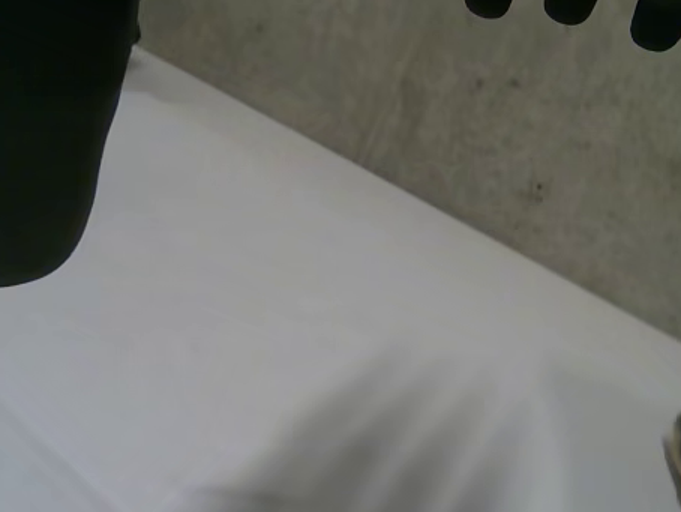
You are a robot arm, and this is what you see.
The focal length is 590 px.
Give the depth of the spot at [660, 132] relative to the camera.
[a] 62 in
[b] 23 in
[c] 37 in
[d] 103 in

b

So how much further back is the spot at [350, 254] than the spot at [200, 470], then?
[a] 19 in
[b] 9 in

b

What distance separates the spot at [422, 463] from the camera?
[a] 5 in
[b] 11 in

b

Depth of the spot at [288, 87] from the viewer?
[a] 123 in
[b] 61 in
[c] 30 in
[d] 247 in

c

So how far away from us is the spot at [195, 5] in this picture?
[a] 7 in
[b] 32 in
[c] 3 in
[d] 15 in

b

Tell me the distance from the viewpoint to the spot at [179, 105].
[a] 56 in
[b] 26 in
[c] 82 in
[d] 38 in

b

